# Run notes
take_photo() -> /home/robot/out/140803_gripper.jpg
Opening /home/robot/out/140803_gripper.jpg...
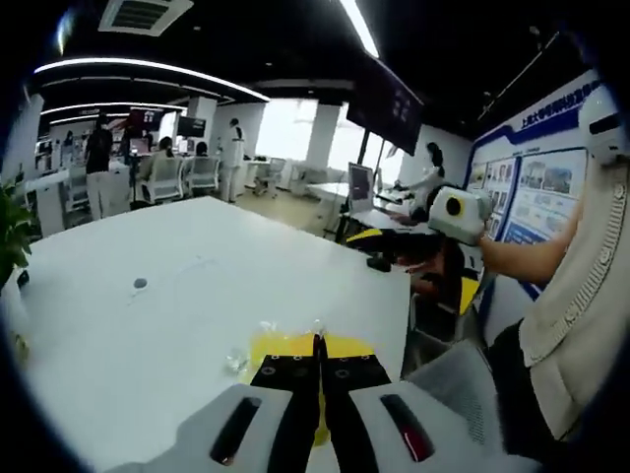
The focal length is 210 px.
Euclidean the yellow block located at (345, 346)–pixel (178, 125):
3.84m
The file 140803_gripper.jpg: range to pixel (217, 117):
5.50m
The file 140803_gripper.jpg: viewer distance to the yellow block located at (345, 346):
0.08m
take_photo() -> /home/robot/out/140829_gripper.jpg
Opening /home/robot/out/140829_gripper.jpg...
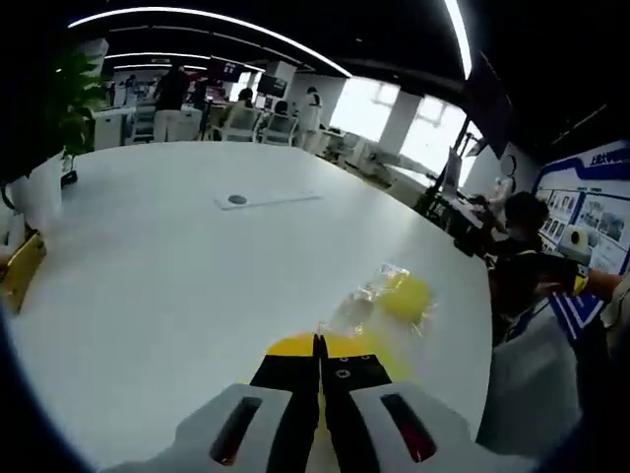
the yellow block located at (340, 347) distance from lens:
0.08m
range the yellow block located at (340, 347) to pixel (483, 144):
1.92m
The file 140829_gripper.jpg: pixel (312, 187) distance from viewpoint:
0.63m
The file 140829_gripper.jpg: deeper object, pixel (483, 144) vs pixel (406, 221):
Pixel (483, 144)
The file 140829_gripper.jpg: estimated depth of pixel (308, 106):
3.07m
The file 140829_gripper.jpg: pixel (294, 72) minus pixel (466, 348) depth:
5.10m
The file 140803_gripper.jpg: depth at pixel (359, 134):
4.51m
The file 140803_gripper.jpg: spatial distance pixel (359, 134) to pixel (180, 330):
5.10m
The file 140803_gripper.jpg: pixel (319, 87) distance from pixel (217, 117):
3.84m
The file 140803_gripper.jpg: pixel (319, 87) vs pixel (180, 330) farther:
Pixel (319, 87)
